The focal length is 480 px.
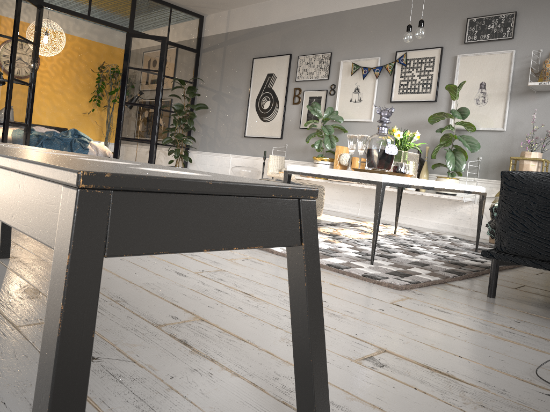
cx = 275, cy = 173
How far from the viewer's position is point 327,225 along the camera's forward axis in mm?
4145

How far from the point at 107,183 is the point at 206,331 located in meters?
0.94

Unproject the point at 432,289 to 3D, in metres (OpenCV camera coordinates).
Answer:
(0.73, 0.54, 2.19)

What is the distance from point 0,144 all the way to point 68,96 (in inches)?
350

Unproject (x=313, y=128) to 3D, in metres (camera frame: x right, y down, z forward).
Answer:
(0.53, -0.61, 6.43)

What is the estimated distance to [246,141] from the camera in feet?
24.3

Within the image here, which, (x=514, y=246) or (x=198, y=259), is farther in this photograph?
(x=198, y=259)

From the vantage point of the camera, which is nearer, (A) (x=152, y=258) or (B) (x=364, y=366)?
(B) (x=364, y=366)

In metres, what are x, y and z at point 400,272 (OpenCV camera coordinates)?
(0.64, 0.51, 2.43)

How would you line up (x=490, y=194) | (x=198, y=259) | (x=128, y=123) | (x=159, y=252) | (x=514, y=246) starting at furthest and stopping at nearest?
(x=128, y=123) → (x=490, y=194) → (x=198, y=259) → (x=514, y=246) → (x=159, y=252)

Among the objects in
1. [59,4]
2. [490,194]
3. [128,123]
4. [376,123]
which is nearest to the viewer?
[490,194]

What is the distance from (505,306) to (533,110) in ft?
10.3

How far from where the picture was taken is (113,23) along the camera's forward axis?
728cm

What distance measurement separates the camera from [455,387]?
3.79ft

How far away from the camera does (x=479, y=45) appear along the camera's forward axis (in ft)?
16.3

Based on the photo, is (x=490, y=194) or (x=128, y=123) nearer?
(x=490, y=194)

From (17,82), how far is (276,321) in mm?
5946

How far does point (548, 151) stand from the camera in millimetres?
4438

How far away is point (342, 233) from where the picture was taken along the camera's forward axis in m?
3.67

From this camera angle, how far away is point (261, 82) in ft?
23.7

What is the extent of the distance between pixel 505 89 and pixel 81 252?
500 centimetres

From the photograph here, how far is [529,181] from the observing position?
79.4 inches

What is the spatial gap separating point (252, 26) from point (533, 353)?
678 centimetres
